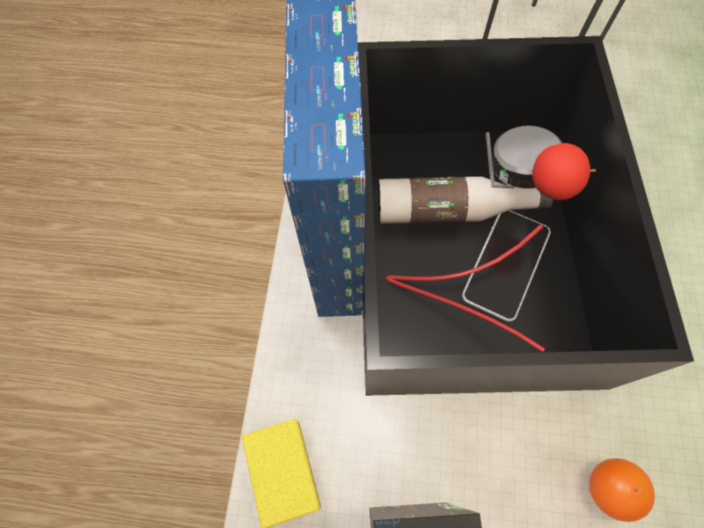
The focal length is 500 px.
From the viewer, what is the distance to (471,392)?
608 millimetres

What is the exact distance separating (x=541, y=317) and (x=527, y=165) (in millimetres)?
195

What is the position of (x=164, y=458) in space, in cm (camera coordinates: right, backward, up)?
(-44.8, -119.7, -46.5)

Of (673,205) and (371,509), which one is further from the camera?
(673,205)

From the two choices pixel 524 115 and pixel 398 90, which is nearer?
pixel 398 90

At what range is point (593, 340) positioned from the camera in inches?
24.78

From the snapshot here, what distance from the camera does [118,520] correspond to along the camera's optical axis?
114.7 centimetres

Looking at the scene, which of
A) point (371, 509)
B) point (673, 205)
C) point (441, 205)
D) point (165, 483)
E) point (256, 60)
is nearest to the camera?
point (371, 509)

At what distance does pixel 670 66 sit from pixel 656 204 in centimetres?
26.7

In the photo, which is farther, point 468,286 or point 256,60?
point 256,60

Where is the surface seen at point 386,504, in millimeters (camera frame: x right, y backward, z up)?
(40, -571, -274)

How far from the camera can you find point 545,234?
2.255ft

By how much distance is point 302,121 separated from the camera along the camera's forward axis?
14.55 inches

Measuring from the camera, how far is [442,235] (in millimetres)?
698

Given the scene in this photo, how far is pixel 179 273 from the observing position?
1380 millimetres

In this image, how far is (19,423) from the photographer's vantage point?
1232mm

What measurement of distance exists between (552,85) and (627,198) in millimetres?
217

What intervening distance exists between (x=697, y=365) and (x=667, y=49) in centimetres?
52.7

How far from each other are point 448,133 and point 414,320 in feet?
0.992

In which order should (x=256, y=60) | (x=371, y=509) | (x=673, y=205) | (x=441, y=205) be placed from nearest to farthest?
(x=371, y=509) → (x=441, y=205) → (x=673, y=205) → (x=256, y=60)

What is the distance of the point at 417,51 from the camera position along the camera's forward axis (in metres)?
0.616

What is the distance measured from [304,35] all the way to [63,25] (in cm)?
177.1

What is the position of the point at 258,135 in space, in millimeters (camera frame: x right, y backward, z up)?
(-290, -1554, 397)
